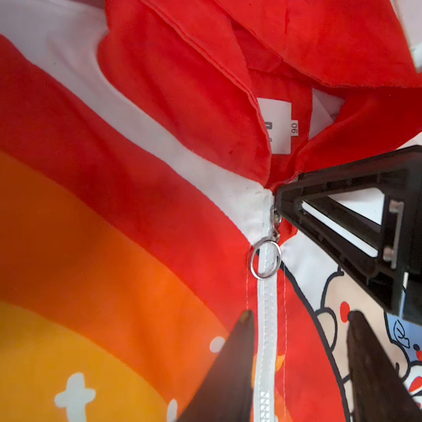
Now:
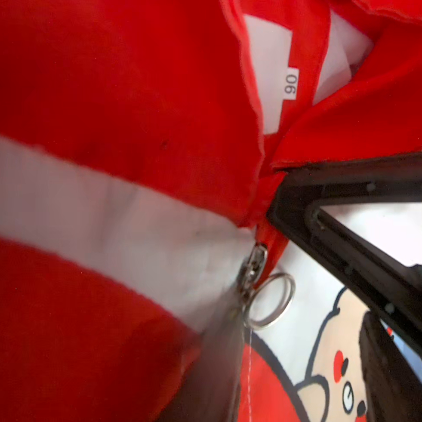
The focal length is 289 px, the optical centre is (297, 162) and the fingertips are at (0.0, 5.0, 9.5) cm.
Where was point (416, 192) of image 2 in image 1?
[345, 186]
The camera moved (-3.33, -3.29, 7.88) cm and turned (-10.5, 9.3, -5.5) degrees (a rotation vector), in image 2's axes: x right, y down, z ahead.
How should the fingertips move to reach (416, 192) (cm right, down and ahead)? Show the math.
Match in image 1: (345, 186)
Lens distortion: small
Without the rotation = (345, 186) rotated by (10.5, -9.3, 5.5) degrees = (298, 135)
Disparity in x = 298 - 416 = -118 px
Pixels from centre = 298 - 297 = 1 px
Depth = (focal length × move right - pixels from centre × move ahead) / disparity = (289 × (-3.33) - 1 × 7.88) / (-118) = (-962.37 - 7.88) / (-118) = -970.25 / (-118) = 8.2 cm
Right of the camera = (x - centre x) × depth / focal length = (416 - 297) × 8.2 / 289 = 3.4 cm
Down from the camera = (y - centre y) × depth / focal length = (192 - 162) × 8.2 / 289 = 0.9 cm
From the fingertips = (right, down, depth) - fingertips = (3.4, 0.9, 8.2) - (0.0, 5.0, 9.5) = (3.4, -4.1, -1.3) cm
If I closed now, would that point be between the fingertips? no
